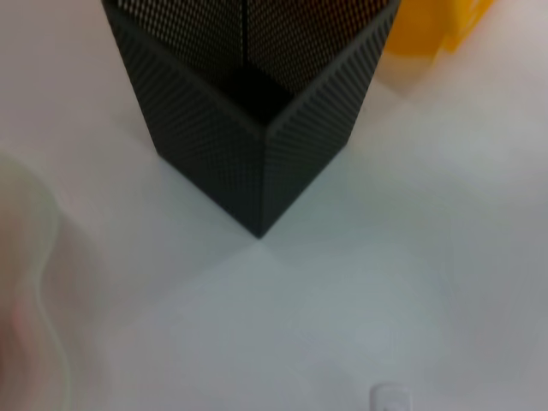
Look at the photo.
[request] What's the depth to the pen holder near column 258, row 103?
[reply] 270 mm
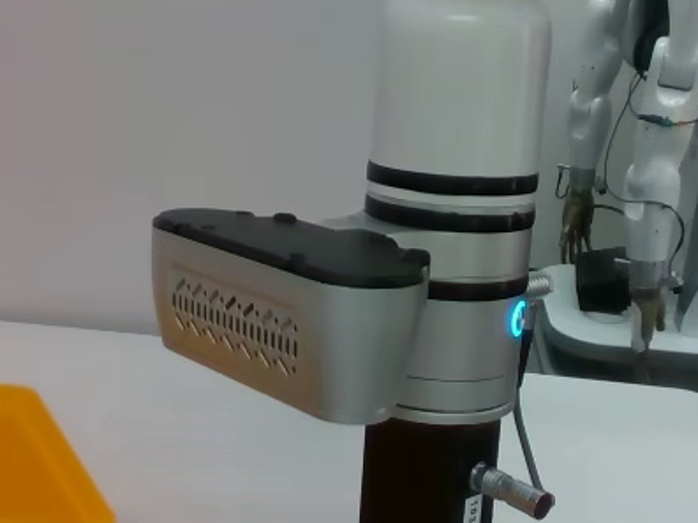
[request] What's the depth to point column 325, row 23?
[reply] 698 mm
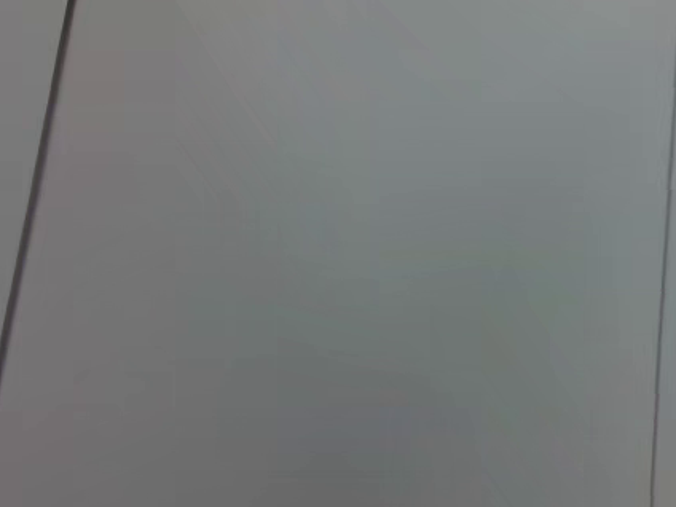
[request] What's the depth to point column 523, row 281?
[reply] 568 mm
